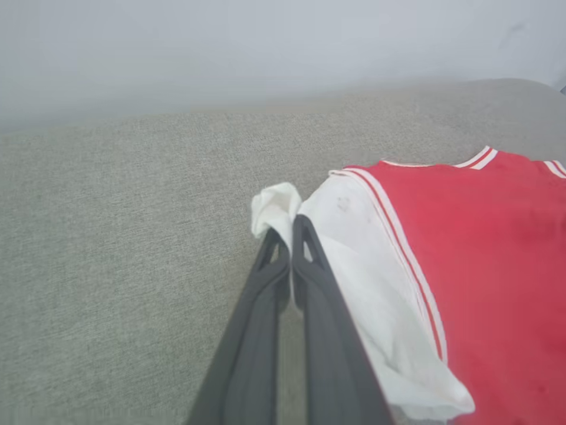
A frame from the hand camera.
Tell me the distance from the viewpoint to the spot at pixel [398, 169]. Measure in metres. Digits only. 0.275
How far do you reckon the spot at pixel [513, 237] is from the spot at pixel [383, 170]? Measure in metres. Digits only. 0.129
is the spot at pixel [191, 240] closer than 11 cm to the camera No
